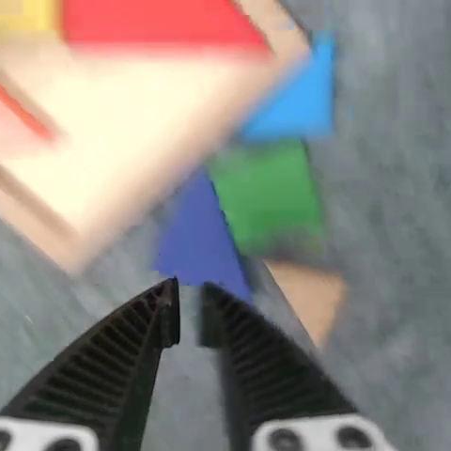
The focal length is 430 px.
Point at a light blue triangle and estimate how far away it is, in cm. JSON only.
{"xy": [298, 99], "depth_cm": 14.7}
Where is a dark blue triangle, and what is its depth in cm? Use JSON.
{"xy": [199, 240], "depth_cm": 16.2}
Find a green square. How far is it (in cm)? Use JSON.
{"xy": [265, 193], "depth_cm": 15.8}
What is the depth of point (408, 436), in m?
0.200
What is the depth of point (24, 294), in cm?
17.4
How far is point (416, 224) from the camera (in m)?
0.170
